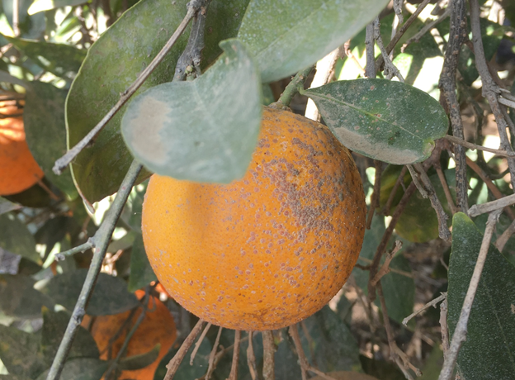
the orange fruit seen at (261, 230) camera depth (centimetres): 22
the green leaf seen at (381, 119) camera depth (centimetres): 23
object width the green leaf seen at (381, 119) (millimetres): 26
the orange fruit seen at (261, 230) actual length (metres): 0.07
